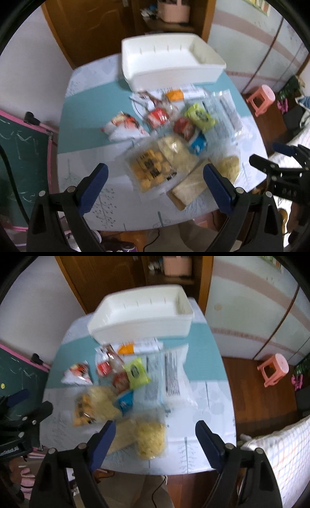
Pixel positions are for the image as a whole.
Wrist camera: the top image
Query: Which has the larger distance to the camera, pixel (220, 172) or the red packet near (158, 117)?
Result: The red packet near (158, 117) is the farther one.
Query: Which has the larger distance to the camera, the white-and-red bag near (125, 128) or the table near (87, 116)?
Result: The table is the farther one.
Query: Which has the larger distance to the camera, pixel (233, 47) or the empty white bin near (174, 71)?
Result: Pixel (233, 47) is the farther one.
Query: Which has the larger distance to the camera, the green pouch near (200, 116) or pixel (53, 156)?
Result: Pixel (53, 156) is the farther one.
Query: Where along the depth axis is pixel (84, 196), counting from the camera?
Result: Its depth is about 6 cm.
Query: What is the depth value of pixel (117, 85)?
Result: It's 37 cm away.
